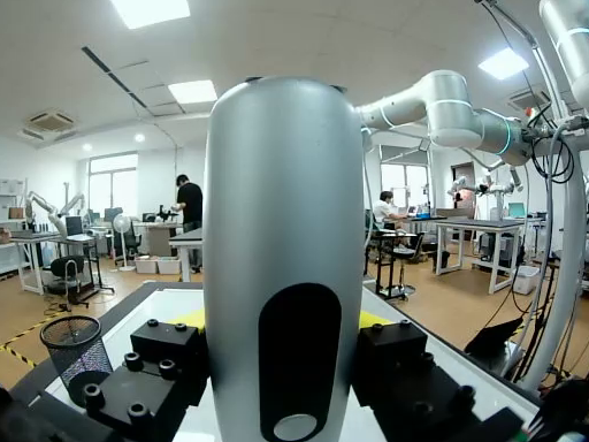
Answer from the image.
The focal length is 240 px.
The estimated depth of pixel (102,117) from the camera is 282 cm.
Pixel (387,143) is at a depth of 485 cm.
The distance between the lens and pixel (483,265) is 269 cm.
